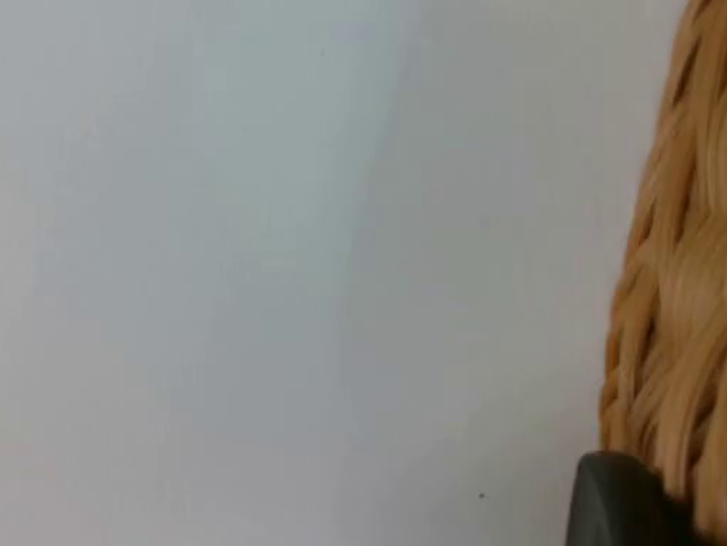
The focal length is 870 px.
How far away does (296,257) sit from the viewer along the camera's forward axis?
14.4 cm

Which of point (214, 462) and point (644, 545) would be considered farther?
point (214, 462)

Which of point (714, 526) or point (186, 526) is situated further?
point (186, 526)

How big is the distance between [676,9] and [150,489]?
120 mm

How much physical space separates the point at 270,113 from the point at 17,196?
0.040m

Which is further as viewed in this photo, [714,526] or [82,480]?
[82,480]

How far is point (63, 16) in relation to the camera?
0.128m

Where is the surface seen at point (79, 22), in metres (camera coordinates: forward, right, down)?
(0.129, -0.042, -0.037)

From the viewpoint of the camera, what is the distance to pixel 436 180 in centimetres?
14.7

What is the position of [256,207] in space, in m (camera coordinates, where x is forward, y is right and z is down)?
(0.141, -0.017, -0.010)

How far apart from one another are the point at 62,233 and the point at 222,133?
1.13 inches

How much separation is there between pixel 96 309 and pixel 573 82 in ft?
0.285

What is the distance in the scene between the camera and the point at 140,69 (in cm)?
13.3

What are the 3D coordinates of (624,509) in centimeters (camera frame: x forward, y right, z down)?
(10.0, 2.9, 2.7)

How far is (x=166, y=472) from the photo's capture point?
14.5 cm

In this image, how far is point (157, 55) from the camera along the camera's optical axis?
5.22 inches

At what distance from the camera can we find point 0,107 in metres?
0.129

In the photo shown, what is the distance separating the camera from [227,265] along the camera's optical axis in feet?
0.464

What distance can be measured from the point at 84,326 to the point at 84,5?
49mm

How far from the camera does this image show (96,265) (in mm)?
136

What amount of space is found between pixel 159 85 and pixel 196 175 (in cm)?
1.5
